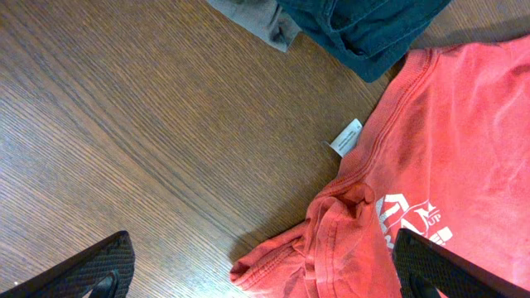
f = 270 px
How much more must the gripper move forward for its fingers to be level with the red cloth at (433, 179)?
Answer:
~5.8 inches
By how much, and which way, is the red cloth off to the side of the gripper?
Answer:
right by 6.3 inches
